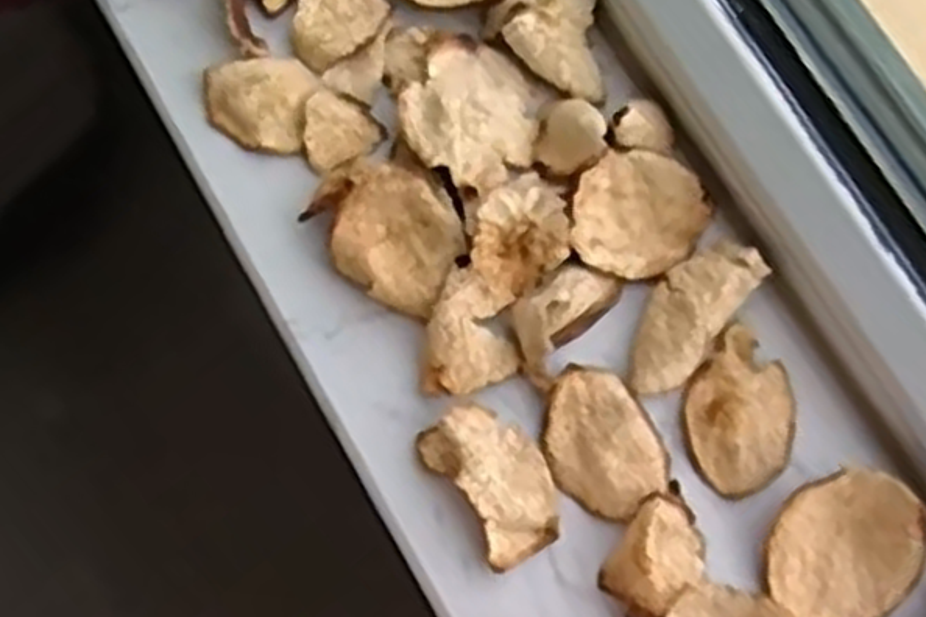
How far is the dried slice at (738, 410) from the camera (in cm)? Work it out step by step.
Edges: (737, 320), (737, 499)
True span ≈ 5.9 cm
Span in pixels = 499 - 320 = 179 px
Focal length ≈ 1120 px
Depth = focal length · true span / span in pixels = 1120 · 5.9 / 179 = 36.9 cm
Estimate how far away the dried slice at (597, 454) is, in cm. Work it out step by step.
Edges: (568, 369), (664, 491)
True span ≈ 5.0 cm
Span in pixels = √((664 - 568)² + (491 - 369)²) = 155 px
Depth = focal length · true span / span in pixels = 1120 · 5.0 / 155 = 36.1 cm
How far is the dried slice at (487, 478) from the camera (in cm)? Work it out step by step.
Edges: (449, 409), (542, 548)
True span ≈ 5.4 cm
Span in pixels = √((542 - 449)² + (548 - 409)²) = 167 px
Depth = focal length · true span / span in pixels = 1120 · 5.4 / 167 = 36.2 cm
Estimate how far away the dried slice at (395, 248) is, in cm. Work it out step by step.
Edges: (395, 161), (395, 312)
True span ≈ 5.1 cm
Span in pixels = 312 - 161 = 151 px
Depth = focal length · true span / span in pixels = 1120 · 5.1 / 151 = 37.8 cm
